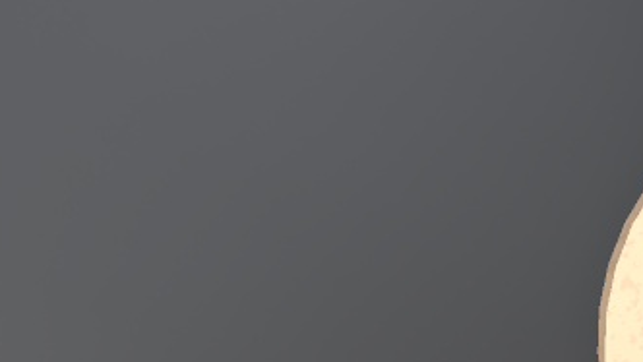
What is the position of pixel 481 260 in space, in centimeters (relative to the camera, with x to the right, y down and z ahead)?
(3.0, 1.5, 20.3)

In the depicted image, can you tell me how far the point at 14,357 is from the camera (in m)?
0.197

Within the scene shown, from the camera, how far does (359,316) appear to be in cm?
20.2

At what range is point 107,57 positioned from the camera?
0.643 feet

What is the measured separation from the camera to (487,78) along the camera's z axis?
0.662ft

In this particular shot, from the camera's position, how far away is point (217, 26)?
0.197m

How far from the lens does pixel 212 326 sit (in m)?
0.200

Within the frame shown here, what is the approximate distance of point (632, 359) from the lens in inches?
7.97

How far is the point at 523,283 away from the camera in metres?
0.204

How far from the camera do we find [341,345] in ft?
0.663
